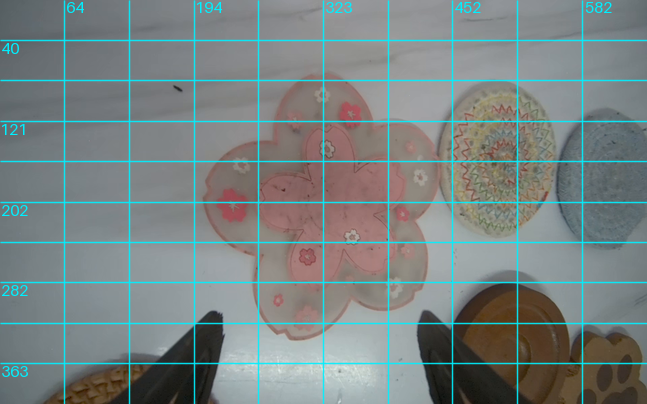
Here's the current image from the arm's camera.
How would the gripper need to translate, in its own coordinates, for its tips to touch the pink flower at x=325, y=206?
right by 5 millimetres; up by 17 millimetres; forward by 66 millimetres
